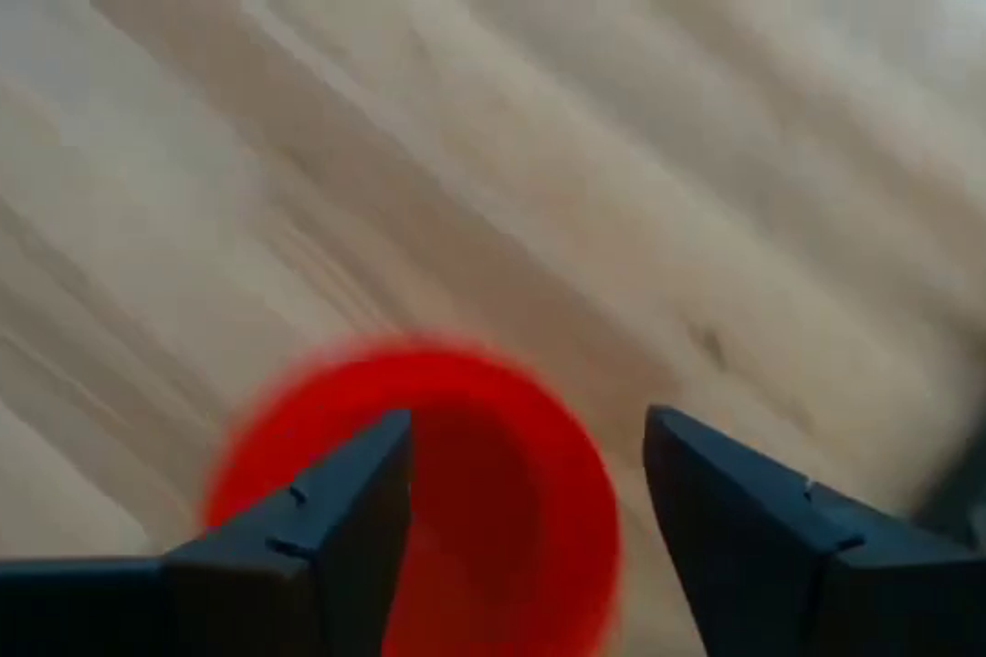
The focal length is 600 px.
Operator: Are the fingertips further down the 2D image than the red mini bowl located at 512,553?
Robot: No.
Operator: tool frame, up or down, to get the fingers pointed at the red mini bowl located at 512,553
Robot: Down.
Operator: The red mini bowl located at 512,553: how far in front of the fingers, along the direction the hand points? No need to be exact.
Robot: Approx. 7 cm.
